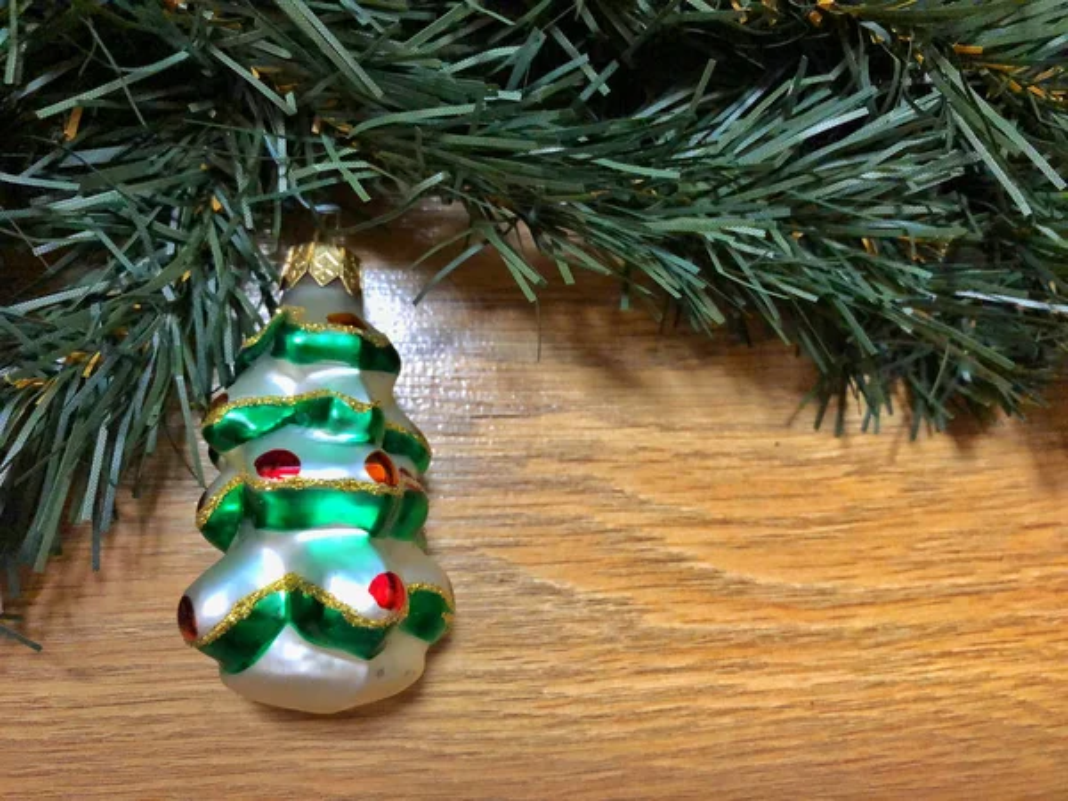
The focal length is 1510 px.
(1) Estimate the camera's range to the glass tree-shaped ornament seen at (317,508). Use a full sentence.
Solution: Measured from the camera, the glass tree-shaped ornament seen at (317,508) is 29.1 centimeters away.
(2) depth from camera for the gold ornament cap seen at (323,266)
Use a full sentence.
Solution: The z-distance from the camera to the gold ornament cap seen at (323,266) is 31.5 centimeters.
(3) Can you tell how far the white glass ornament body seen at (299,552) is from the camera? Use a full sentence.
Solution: The depth of the white glass ornament body seen at (299,552) is 29.1 centimeters.
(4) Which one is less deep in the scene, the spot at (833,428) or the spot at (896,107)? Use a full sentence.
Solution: Checking the spot at (833,428) against the spot at (896,107), the one with less depth is the spot at (896,107).
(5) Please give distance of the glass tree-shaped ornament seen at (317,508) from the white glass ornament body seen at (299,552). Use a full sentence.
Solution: The glass tree-shaped ornament seen at (317,508) and the white glass ornament body seen at (299,552) are 0.9 centimeters apart.
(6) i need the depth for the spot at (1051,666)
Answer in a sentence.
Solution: The distance from the camera to the spot at (1051,666) comes out to 35.8 centimeters.
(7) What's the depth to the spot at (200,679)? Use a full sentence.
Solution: The distance from the camera to the spot at (200,679) is 32.9 centimeters.
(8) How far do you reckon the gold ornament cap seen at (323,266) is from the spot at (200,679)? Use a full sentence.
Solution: The distance of the gold ornament cap seen at (323,266) from the spot at (200,679) is about 9.4 centimeters.
